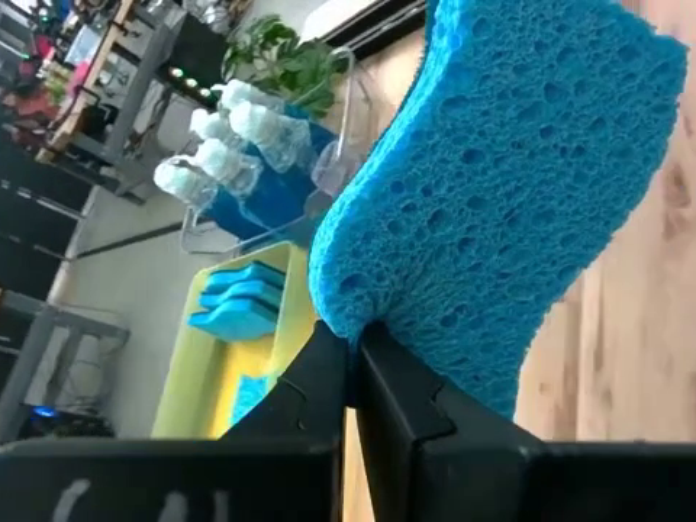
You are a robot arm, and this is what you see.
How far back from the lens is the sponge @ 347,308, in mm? 97
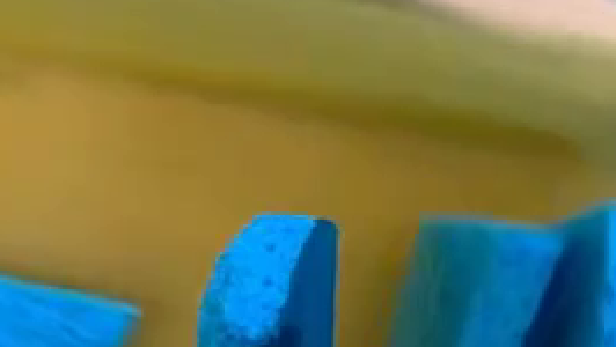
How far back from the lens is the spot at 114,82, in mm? 202
